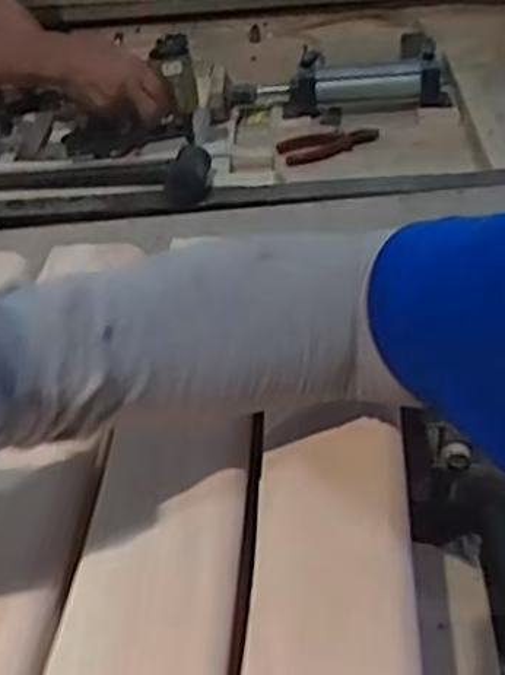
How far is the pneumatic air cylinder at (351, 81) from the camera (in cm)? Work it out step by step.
Edges: (224, 91), (443, 76)
Actual size ≈ 35.9 cm
Apparent size = √((443 − 224)² + (91 − 76)²) = 220 px
Focal length ≈ 870 px
Depth = focal length × actual size / apparent size = 870 × 35.9 / 220 = 142.0 cm
